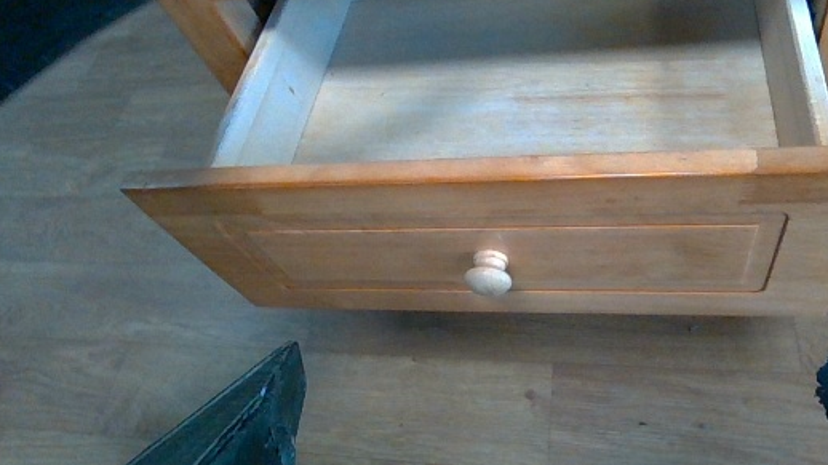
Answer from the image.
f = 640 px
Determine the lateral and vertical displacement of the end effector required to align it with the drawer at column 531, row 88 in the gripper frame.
0.013 meters right, 0.078 meters down
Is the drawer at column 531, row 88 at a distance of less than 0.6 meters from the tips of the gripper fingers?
yep
